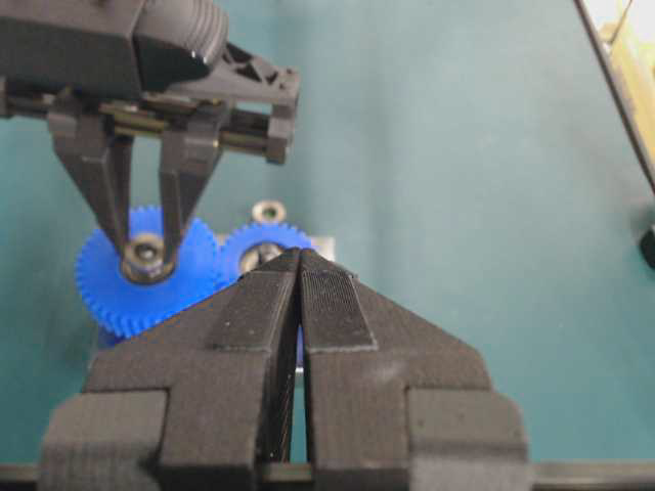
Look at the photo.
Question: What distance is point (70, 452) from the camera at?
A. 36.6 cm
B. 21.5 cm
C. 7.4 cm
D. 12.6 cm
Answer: C. 7.4 cm

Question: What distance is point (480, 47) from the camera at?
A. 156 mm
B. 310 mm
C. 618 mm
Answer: C. 618 mm

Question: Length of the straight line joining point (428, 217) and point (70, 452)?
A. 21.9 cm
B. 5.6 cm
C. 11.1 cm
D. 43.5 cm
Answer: D. 43.5 cm

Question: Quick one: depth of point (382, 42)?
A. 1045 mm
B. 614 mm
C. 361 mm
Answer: B. 614 mm

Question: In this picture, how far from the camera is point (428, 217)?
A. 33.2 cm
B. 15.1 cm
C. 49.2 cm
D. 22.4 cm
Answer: C. 49.2 cm

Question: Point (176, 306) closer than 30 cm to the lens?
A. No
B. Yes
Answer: A. No

